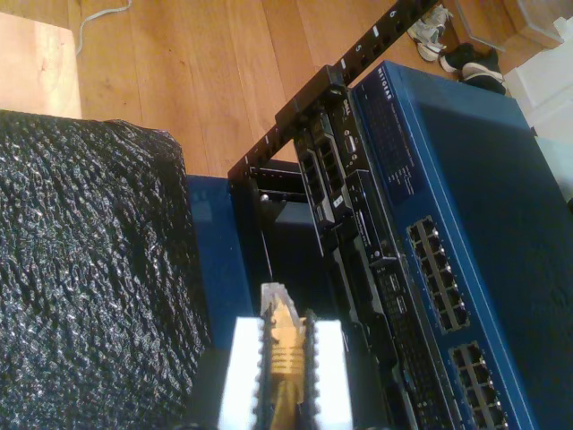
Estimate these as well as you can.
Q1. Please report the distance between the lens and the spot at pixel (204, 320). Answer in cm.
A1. 52.1 cm

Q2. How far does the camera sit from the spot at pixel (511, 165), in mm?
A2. 524 mm

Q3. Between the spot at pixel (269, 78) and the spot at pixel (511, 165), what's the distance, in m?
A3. 1.720 m

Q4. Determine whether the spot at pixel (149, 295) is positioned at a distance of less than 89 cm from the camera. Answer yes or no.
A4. yes

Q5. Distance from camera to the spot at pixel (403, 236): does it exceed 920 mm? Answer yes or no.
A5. no

